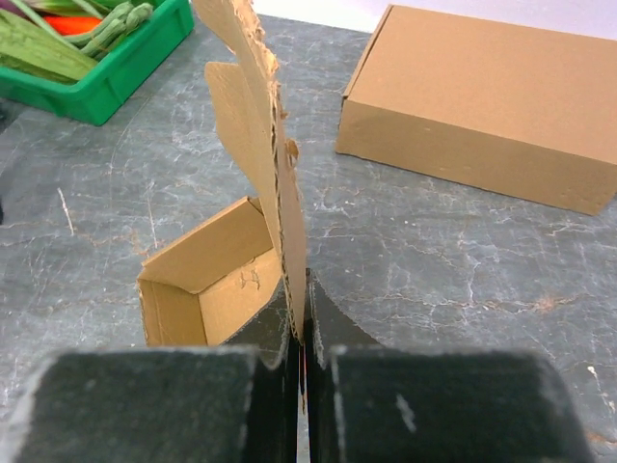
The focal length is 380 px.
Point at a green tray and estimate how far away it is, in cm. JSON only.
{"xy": [91, 100], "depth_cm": 41.3}
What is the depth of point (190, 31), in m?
0.540
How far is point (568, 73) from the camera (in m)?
0.369
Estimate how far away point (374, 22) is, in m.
0.537
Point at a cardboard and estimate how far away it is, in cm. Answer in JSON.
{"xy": [489, 105], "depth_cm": 35.0}
